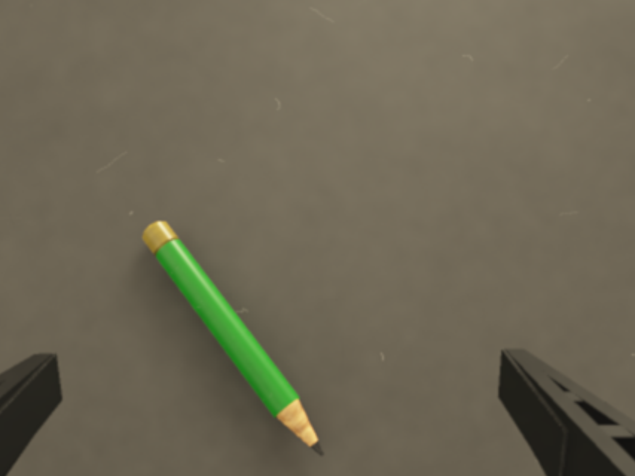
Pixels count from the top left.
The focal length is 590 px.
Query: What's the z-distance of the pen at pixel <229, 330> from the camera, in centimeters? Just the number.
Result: 18.7
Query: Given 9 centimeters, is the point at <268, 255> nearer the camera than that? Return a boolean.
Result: False
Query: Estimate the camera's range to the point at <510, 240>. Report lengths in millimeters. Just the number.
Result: 233
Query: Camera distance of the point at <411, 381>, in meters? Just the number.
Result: 0.200
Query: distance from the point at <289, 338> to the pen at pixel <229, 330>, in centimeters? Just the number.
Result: 2.3
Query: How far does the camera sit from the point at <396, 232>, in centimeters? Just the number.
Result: 22.5
